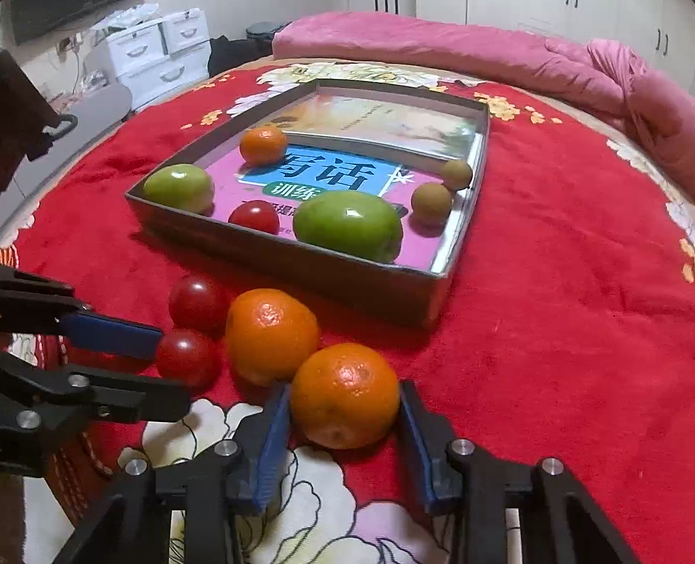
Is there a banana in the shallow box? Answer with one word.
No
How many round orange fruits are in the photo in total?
Three orange fruits
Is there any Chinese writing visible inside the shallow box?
Yes, there are Chinese characters printed on the surface inside the box.
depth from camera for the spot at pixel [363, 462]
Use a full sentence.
The distance between the lens and the spot at pixel [363, 462] is 4.0 inches.
